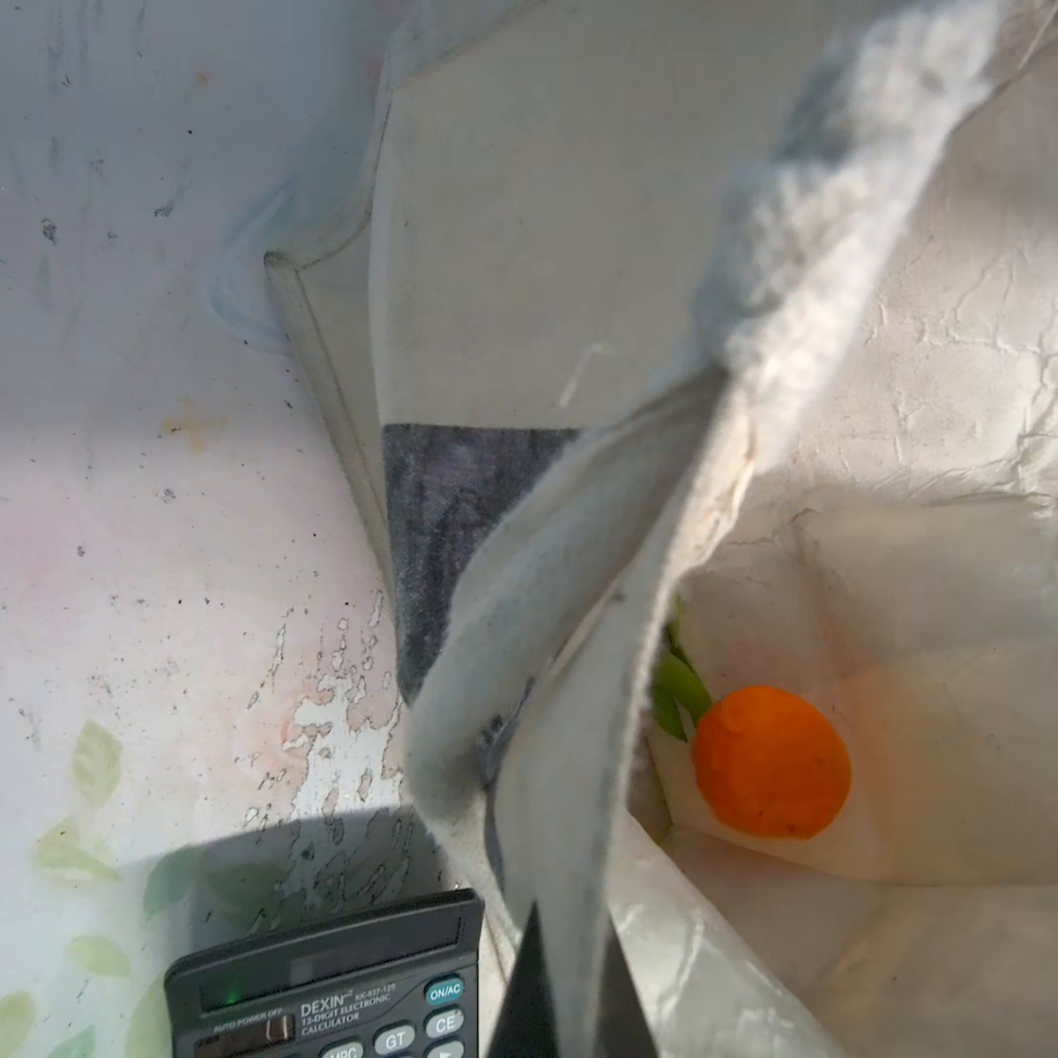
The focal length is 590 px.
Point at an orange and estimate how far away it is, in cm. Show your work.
Position in the image: (772, 765)
Edge pixels: (710, 806), (831, 725)
Apparent size = sqrt((831 - 710)^2 + (806 - 725)^2) = 146 px
Actual size ≈ 6.4 cm
Depth = focal length * actual size / apparent size = 590 * 6.4 / 146 = 25.9 cm
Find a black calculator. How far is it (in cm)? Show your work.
Position in the image: (354, 986)
Edge pixels: (166, 973), (476, 973)
Apparent size = 476 - 166 = 310 px
Actual size ≈ 12.2 cm
Depth = focal length * actual size / apparent size = 590 * 12.2 / 310 = 23.2 cm
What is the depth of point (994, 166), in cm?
18.4
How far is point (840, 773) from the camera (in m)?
0.26
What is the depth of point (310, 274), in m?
0.28
